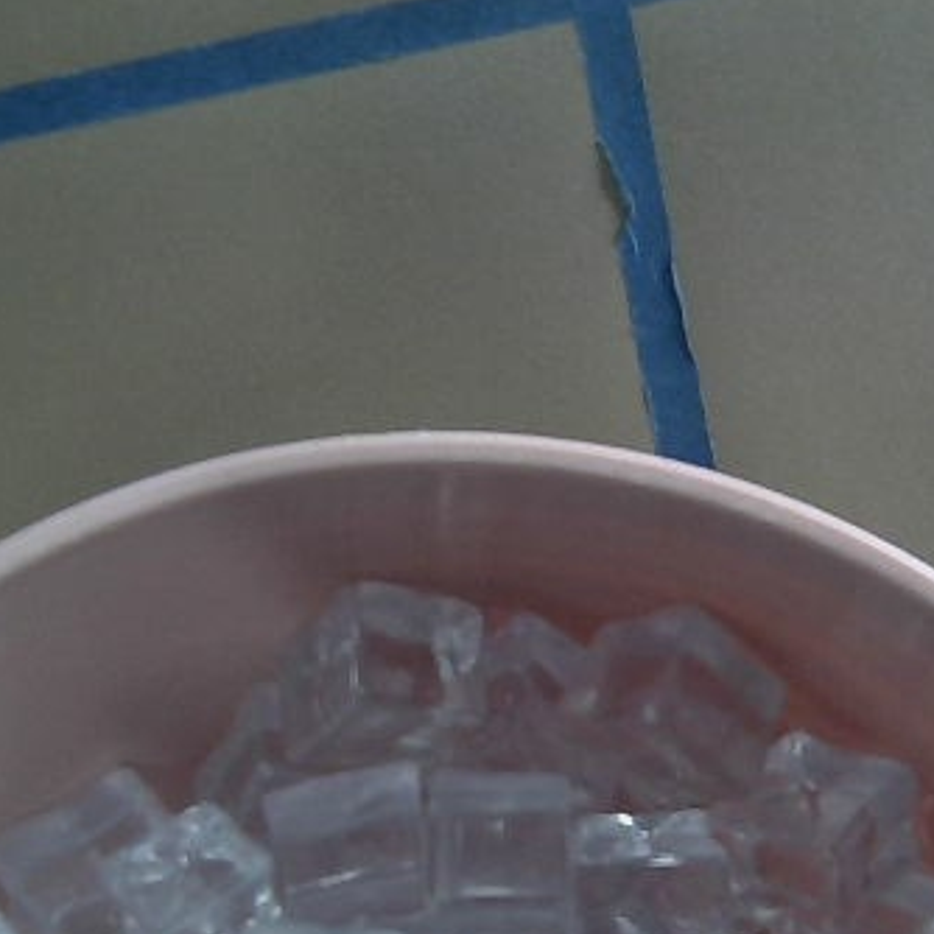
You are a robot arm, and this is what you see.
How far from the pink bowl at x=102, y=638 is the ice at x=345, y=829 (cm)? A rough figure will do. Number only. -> 4
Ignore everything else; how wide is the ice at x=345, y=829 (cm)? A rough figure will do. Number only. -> 2
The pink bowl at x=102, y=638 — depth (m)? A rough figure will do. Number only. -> 0.17
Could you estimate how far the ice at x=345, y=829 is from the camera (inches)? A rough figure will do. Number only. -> 7
